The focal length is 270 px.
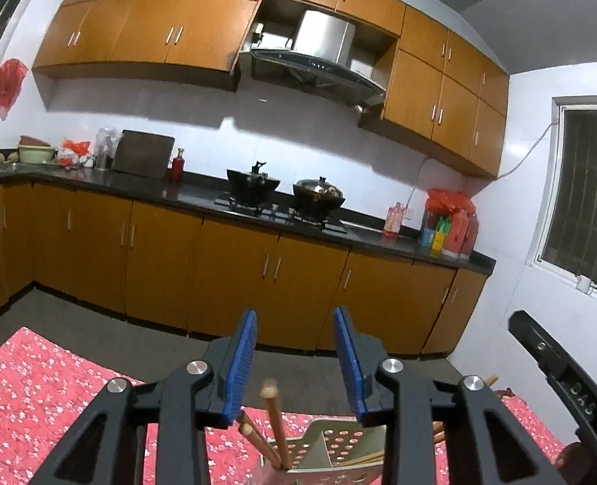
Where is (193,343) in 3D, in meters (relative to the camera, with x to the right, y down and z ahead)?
(-0.587, 0.563, 1.385)

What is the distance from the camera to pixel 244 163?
1.751 m

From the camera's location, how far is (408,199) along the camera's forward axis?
2012 mm

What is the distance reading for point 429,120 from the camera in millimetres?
1513

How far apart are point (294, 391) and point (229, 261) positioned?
0.735 meters

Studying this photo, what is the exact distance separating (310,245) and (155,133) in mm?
1308

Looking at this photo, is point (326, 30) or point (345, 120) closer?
point (326, 30)

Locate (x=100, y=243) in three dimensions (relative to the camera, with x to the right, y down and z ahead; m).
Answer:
(-1.038, 0.003, 1.173)

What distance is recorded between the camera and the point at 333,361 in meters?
1.583

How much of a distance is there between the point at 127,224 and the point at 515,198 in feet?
8.094

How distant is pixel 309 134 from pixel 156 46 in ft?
3.843

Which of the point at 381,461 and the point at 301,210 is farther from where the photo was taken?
the point at 301,210

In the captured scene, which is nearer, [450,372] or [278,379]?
[278,379]

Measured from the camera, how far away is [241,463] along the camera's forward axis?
275mm

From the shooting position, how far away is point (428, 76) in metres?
1.429

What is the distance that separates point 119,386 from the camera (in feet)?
0.205

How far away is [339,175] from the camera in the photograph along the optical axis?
1880 millimetres

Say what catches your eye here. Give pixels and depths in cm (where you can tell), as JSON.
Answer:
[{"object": "red tablecloth", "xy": [30, 402]}, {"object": "silver perforated utensil holder", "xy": [310, 477], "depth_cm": 17.9}]
